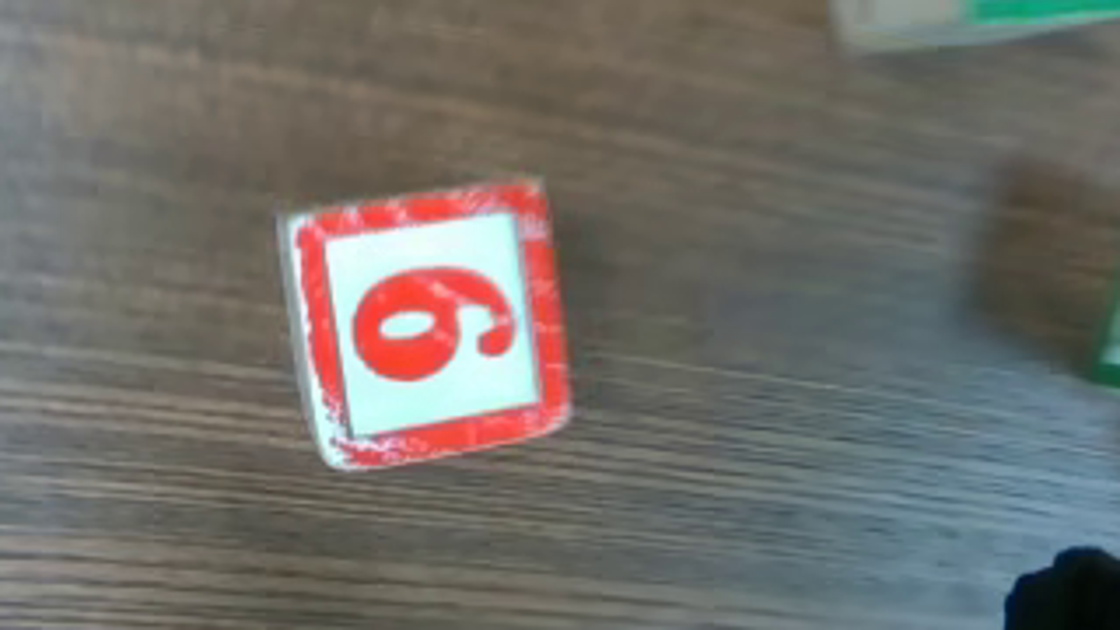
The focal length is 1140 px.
Input: For a 2.1 centimeters opening, is the red-marked cube at pixel (425,278) narrow enough?
Output: no
Input: At what distance from the camera does the red-marked cube at pixel (425,278) appear?
Output: 13.4 centimeters
